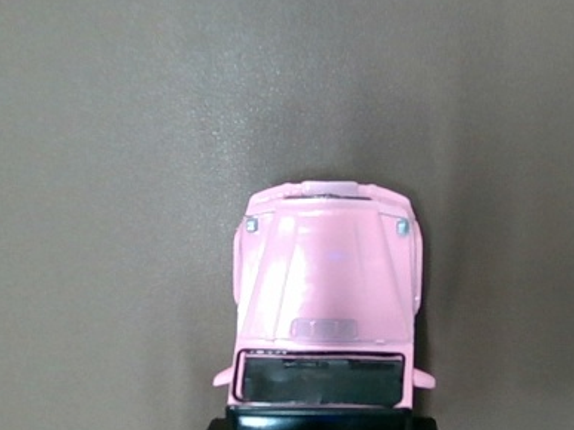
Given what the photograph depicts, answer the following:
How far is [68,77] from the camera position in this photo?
17.5 cm

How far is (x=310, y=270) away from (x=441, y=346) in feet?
0.19

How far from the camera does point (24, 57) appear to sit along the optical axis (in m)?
0.18

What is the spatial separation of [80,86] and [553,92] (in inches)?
5.36

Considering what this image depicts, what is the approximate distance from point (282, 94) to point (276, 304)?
6.4 centimetres

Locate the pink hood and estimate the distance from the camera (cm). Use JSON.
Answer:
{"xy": [324, 276], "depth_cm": 13.4}

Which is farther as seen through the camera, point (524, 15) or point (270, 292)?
point (524, 15)

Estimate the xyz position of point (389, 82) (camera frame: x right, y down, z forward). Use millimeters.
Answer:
(29, -38, 163)

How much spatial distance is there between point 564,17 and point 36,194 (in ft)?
0.53

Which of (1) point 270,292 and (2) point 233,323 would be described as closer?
(1) point 270,292

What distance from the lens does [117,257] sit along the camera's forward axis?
6.96 inches

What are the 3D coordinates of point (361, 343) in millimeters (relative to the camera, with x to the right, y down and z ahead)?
(17, 30, 132)

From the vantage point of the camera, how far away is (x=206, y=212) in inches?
6.79

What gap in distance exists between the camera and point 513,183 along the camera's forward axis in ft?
0.53

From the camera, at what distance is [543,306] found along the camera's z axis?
6.37 inches

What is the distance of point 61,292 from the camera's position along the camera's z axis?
7.08 inches

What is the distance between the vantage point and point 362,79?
0.538 feet

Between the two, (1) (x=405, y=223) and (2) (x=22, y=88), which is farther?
(2) (x=22, y=88)
